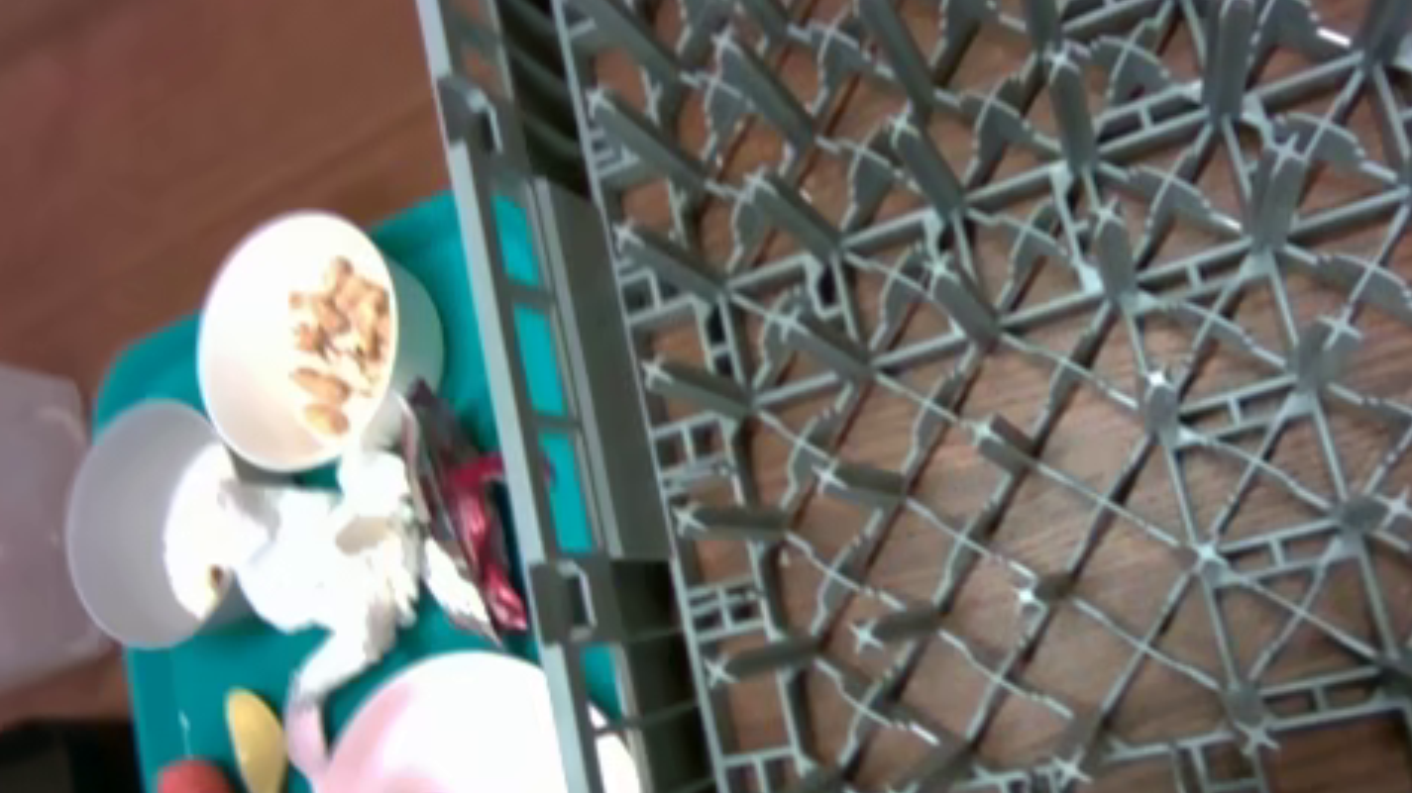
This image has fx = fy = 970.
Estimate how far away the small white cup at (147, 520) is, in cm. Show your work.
Actual size ≈ 12.1 cm
Opposite edges: (131, 407), (166, 645)
Apparent size = √((166 − 131)² + (645 − 407)²) = 241 px
Depth = focal length × actual size / apparent size = 970 × 12.1 / 241 = 48.7 cm
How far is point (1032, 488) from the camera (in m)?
0.374
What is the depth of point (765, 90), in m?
0.359
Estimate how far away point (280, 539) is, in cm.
44.9
